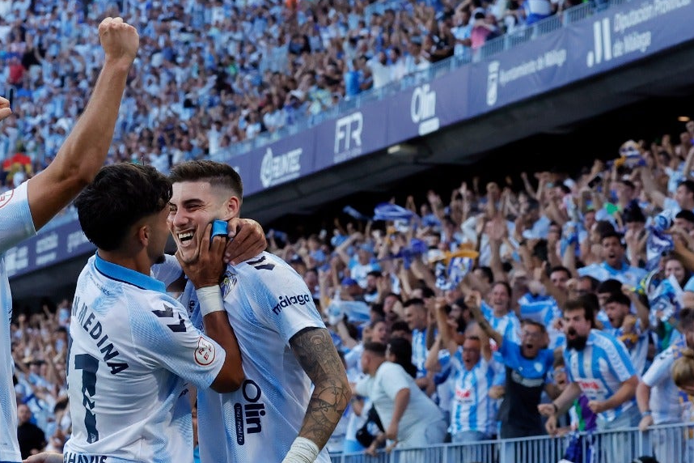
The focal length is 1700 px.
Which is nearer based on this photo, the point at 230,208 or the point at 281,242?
the point at 230,208

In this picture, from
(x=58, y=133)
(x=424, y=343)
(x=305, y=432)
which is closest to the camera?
(x=305, y=432)

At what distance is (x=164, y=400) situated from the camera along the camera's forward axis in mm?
5924

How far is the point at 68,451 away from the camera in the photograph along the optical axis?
6.03 meters

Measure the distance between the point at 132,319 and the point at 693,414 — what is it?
7384mm

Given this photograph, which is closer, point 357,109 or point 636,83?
point 636,83

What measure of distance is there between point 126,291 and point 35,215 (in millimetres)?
745

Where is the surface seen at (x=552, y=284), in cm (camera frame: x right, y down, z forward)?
(178, 46, 1491)

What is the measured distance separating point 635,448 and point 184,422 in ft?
23.1

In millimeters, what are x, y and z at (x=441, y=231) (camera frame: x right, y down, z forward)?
(1211, -4, 21981)

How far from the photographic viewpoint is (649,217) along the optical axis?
17.7 m

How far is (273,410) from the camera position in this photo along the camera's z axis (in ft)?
20.3

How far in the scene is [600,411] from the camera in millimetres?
12908

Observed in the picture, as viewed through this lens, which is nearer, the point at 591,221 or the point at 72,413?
the point at 72,413

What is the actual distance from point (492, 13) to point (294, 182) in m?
5.74

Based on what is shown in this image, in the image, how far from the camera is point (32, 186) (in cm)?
521

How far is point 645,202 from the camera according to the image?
1821 cm

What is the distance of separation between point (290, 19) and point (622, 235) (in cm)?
1888

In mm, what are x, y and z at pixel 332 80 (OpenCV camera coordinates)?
(-270, -2689, 30350)

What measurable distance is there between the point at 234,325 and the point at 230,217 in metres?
0.42

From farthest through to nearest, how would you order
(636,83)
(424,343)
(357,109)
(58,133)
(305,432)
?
(58,133) → (357,109) → (636,83) → (424,343) → (305,432)

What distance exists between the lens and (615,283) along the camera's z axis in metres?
13.9

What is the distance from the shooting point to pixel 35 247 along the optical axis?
123ft
